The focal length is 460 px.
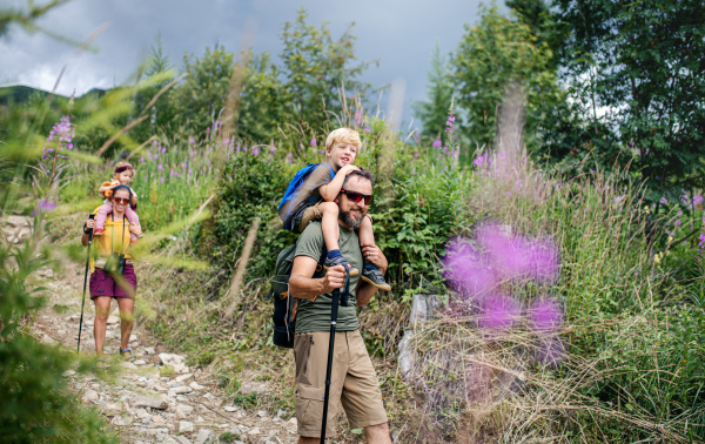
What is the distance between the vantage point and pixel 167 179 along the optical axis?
821 cm

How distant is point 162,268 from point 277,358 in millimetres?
2491

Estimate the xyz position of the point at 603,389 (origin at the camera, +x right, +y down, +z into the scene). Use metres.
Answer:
(1.84, 1.23, 3.38)

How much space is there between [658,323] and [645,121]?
342cm

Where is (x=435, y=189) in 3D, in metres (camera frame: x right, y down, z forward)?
(0.79, -0.31, 4.43)

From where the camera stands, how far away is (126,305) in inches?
173

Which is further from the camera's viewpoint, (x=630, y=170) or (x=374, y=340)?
(x=630, y=170)

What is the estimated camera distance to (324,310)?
8.58 ft

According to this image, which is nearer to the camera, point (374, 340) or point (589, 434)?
point (589, 434)

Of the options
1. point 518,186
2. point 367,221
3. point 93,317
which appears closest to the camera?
point 367,221

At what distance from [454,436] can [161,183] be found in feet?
20.3

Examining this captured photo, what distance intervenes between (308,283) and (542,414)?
204cm

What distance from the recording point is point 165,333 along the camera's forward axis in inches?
207

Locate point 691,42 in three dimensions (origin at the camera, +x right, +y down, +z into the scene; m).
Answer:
(4.32, -2.29, 5.89)

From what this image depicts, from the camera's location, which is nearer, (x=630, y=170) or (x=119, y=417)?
(x=119, y=417)

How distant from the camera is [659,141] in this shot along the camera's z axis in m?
5.70

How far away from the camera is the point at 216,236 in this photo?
5.91m

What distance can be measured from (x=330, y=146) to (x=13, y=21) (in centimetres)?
224

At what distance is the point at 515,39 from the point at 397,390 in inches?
461

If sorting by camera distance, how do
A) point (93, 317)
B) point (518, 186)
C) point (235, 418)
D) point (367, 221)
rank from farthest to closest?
point (93, 317) → point (518, 186) → point (235, 418) → point (367, 221)

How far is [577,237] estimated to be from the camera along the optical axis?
4.40m

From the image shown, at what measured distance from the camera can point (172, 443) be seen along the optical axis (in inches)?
127

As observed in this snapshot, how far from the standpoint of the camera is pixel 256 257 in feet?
16.9
